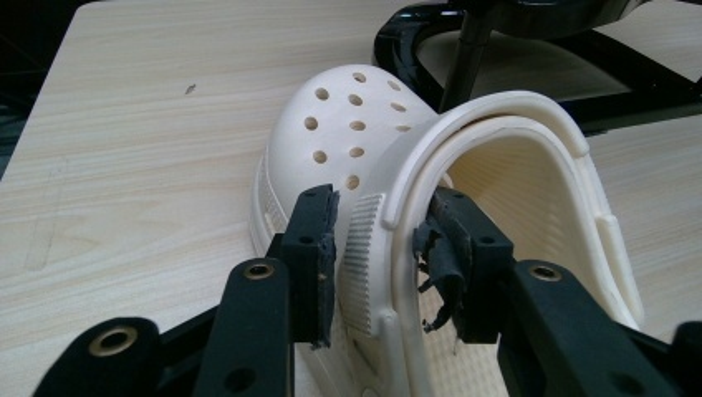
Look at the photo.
<question>How far does the camera sit from point x=338, y=103? [m] Leave out the unit.</question>
<answer>0.176</answer>
<question>How long would a straight line from point x=530, y=230 to point x=565, y=282 be? [m] Leave out the unit.</question>
<answer>0.062</answer>
<question>please estimate depth for point x=625, y=128
[m] Leave out the unit.</question>
<answer>0.290</answer>
<question>Say the depth of point x=565, y=282. [m] Leave out the unit.</question>
<answer>0.067</answer>
<question>Tell me how much more distant point x=118, y=55 is than point x=530, y=230. [m] Leave out the unit.</question>
<answer>0.198</answer>
<question>How far into the scene is point x=230, y=334, counting from the camera? [m] Leave out the unit.</question>
<answer>0.056</answer>
<question>how far away is point x=161, y=225 from point x=230, y=334
[m] Leave out the unit.</question>
<answer>0.168</answer>
<question>Give me the range from the camera to point x=161, y=225. [m] Leave out the unit.</question>
<answer>0.199</answer>
